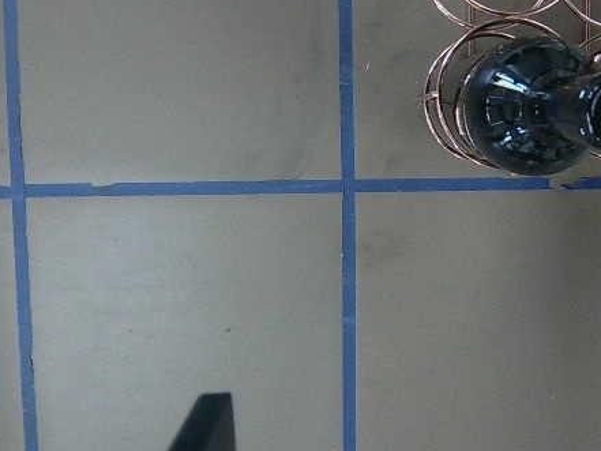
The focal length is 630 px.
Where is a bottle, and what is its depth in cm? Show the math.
Position in the image: (533, 108)
Opposite edges: (522, 174), (582, 53)
Span in pixels = √((582 − 522)² + (174 − 53)²) = 135 px
True span ≈ 6.6 cm
Distance from the camera = focal length × true span ÷ span in pixels = 630 × 6.6 ÷ 135 = 30.8 cm
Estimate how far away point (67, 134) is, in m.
0.465
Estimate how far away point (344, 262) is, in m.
0.480
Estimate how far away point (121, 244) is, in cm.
47.3
